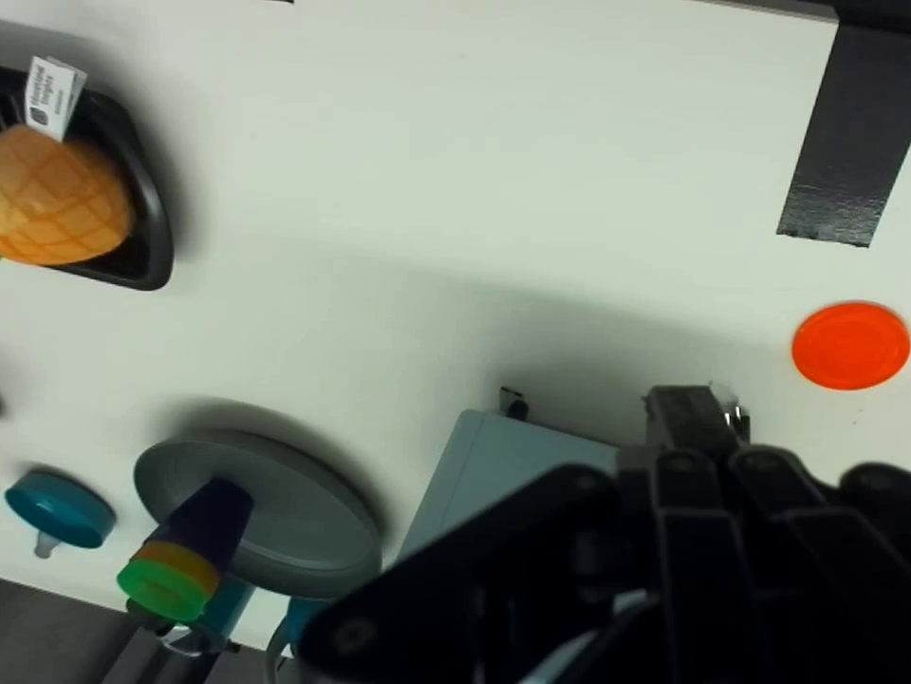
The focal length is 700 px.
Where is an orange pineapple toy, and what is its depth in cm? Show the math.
Pixel: (57, 199)
Opposite edges: (34, 265), (70, 142)
Apparent span = √((70 − 34)² + (265 − 142)²) = 128 px
Actual span ≈ 7.8 cm
Distance from the camera = focal length × actual span / apparent span = 700 × 7.8 / 128 = 42.7 cm
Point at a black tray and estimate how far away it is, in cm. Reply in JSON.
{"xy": [154, 246], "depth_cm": 46.3}
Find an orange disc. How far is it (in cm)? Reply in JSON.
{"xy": [851, 346], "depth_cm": 42.8}
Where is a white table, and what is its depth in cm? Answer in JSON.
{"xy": [527, 162], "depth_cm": 39.6}
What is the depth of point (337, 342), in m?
0.53
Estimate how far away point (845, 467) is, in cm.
49.3
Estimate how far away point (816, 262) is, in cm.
39.8
